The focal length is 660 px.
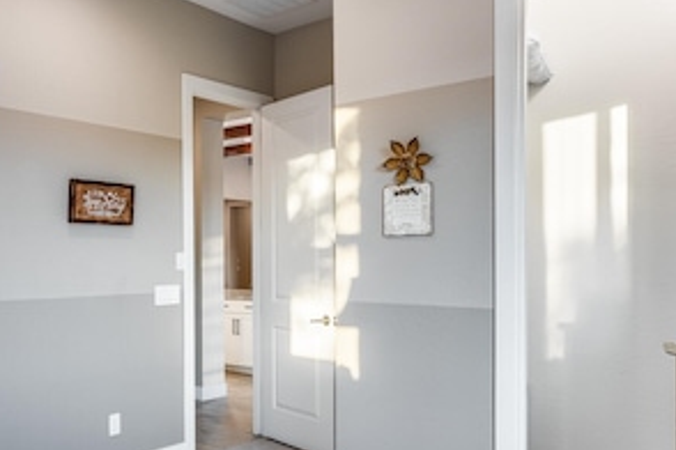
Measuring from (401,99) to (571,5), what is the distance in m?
1.30

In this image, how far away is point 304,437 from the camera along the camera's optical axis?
4357 mm

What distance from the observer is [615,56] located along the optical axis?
3770 mm

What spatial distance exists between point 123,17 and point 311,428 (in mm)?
2826

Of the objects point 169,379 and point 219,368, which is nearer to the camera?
point 169,379

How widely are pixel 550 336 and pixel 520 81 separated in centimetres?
160

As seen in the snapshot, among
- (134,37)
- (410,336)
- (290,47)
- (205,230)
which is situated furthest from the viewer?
(205,230)

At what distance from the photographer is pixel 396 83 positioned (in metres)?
3.17

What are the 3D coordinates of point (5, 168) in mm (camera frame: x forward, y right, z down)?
(2988, -1633, -282)

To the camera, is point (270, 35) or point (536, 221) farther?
point (270, 35)

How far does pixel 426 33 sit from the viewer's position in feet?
10.2

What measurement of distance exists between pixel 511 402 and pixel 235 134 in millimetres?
5560

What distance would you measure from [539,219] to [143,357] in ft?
7.72

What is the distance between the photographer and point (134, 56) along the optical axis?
3.74 meters

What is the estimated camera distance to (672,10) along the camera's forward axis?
367 cm

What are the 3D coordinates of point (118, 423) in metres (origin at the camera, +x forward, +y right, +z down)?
(3.50, -1.24, 1.13)

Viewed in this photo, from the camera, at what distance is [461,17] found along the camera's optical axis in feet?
9.90

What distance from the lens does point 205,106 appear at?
533 centimetres

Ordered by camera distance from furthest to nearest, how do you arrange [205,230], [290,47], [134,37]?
[205,230]
[290,47]
[134,37]

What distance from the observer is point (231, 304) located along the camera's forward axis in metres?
7.02

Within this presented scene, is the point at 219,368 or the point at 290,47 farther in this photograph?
the point at 219,368

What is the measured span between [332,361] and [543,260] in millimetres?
1370

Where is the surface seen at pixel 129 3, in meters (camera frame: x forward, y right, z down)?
(3.73, -1.23, -1.30)
